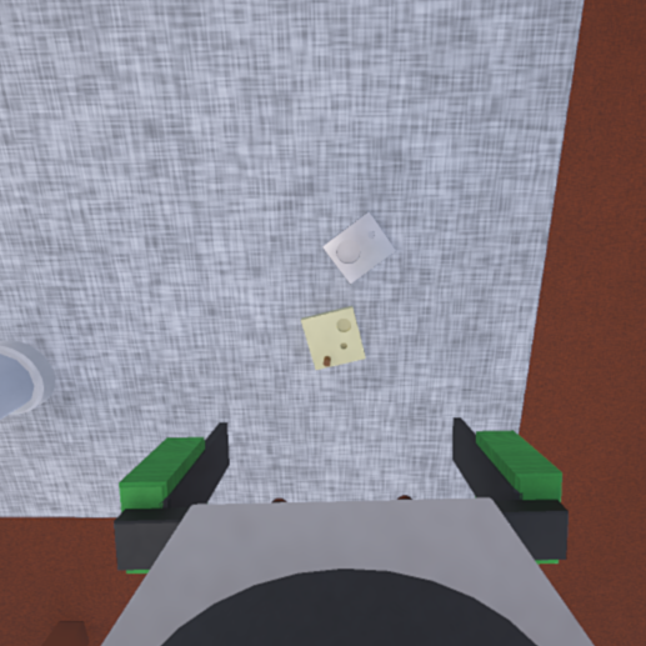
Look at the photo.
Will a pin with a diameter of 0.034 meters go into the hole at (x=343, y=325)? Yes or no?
no
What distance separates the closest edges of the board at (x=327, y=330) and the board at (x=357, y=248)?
0.026 meters
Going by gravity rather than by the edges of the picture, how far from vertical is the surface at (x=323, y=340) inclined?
90 deg
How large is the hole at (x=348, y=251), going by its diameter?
0.026 meters
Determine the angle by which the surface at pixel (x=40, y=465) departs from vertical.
90 deg
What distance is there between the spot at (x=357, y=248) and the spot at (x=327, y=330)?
0.099 meters
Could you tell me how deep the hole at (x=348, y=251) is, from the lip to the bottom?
0.005 meters
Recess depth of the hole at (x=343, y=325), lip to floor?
0.006 meters
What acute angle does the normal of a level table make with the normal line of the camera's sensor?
18 deg
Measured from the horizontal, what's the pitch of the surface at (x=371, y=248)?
0 deg
